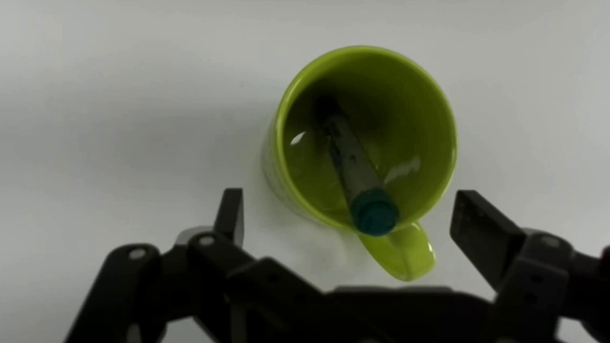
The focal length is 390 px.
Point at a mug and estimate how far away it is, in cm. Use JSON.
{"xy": [389, 97], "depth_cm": 21.7}
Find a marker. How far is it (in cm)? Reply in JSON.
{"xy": [373, 209], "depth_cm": 16.0}
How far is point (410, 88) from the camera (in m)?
0.194
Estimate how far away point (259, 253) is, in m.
0.259
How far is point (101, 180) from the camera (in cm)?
25.2
